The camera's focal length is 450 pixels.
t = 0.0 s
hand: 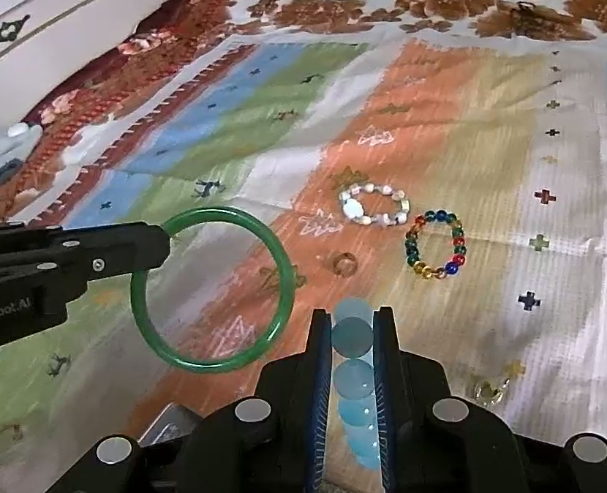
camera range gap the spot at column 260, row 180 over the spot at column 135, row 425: 7.1 inches
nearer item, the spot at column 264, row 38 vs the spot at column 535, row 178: The spot at column 535, row 178
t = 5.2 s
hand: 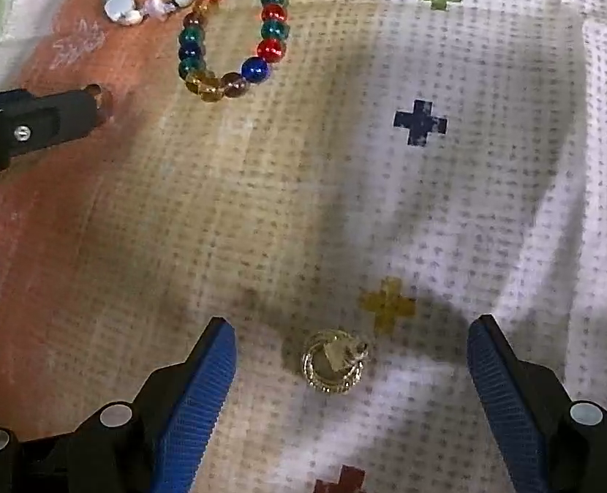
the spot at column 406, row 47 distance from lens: 5.5 inches
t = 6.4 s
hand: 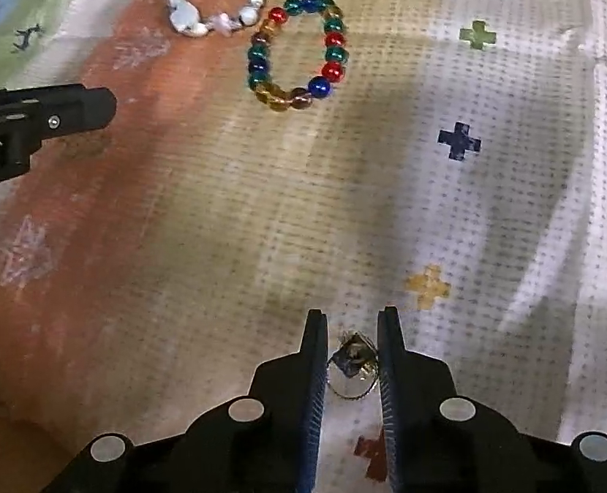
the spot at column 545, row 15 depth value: 6.5 inches
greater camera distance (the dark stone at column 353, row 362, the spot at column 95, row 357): The spot at column 95, row 357
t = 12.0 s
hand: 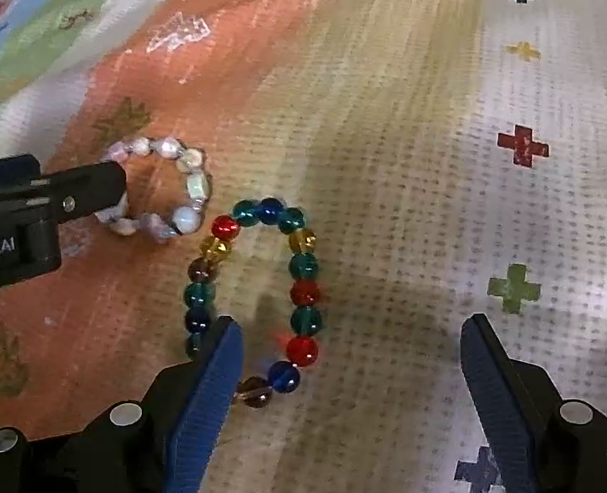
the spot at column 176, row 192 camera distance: 7.0 inches
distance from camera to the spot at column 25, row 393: 6.0 inches
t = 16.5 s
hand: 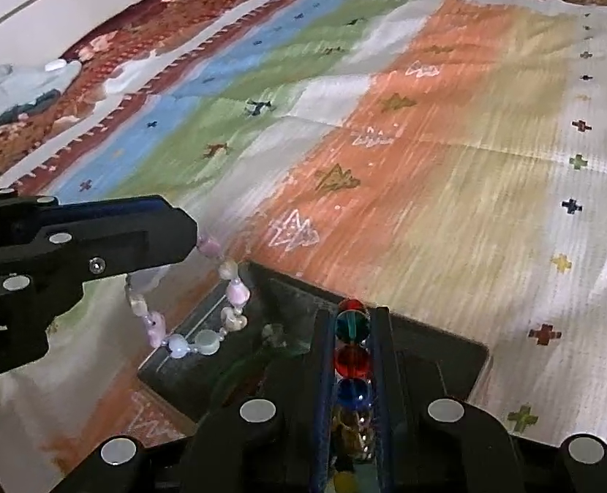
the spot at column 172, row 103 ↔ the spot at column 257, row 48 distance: 6.4 inches
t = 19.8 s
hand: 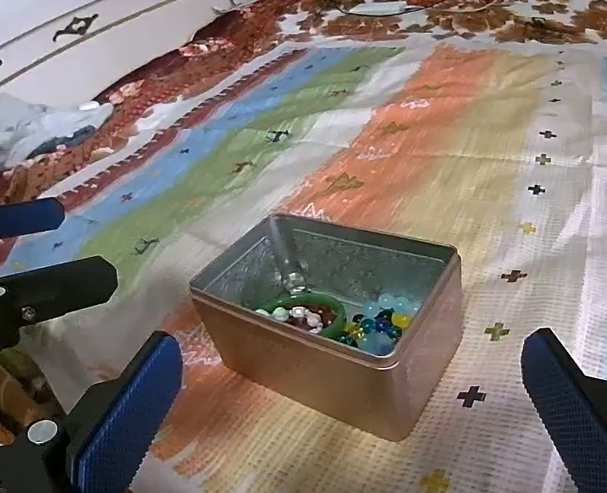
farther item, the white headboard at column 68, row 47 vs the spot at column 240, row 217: The white headboard at column 68, row 47
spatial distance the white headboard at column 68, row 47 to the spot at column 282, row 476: 43.8 inches
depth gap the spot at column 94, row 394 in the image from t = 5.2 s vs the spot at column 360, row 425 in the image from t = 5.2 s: 1.0 inches
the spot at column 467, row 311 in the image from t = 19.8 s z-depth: 11.4 inches
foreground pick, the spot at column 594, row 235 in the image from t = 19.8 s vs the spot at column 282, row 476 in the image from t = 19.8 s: The spot at column 282, row 476 in the image from t = 19.8 s
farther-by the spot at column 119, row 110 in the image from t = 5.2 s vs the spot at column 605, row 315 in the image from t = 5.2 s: 3.0 inches
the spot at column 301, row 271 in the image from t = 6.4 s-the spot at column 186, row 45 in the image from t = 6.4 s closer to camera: The spot at column 301, row 271 in the image from t = 6.4 s
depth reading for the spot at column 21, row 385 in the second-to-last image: 10.5 inches
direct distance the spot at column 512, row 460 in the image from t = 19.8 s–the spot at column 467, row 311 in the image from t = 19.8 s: 4.7 inches
